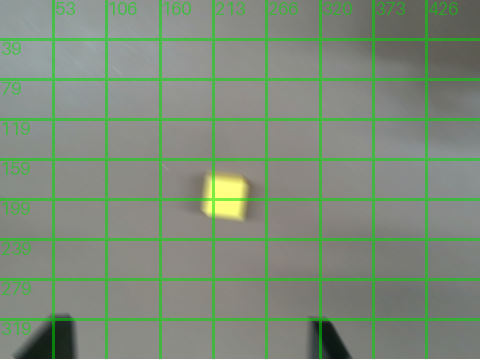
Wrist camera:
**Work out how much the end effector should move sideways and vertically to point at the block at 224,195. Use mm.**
right by 17 millimetres, up by 4 millimetres

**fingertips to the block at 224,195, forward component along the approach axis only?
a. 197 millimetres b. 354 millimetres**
b

